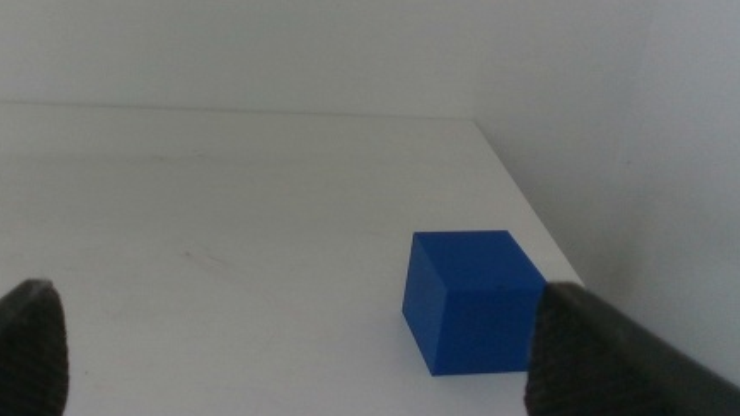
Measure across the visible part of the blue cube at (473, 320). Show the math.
Physical span ≈ 6.8 cm
Endpoints: (472, 233), (475, 372)
Span in pixels = √((475 - 472)² + (372 - 233)²) = 139 px
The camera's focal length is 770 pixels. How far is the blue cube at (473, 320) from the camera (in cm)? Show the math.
Depth = focal length × physical span / span in pixels = 770 × 6.8 / 139 = 37.7 cm
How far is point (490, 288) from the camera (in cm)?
35.5
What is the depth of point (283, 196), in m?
0.536
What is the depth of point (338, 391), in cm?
36.5
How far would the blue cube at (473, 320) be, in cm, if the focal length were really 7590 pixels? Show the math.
Depth = focal length × physical span / span in pixels = 7590 × 6.8 / 139 = 371.3 cm
